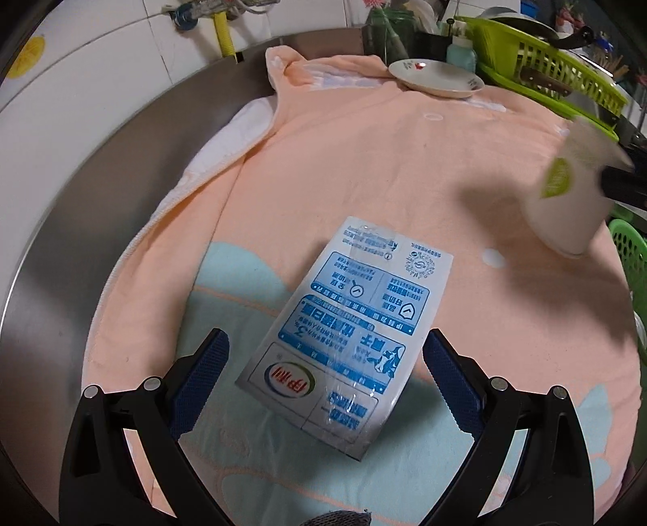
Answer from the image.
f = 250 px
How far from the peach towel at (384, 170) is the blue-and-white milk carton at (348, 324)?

16.7 centimeters

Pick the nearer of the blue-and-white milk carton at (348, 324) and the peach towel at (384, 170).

The blue-and-white milk carton

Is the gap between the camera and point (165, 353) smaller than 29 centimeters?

Yes

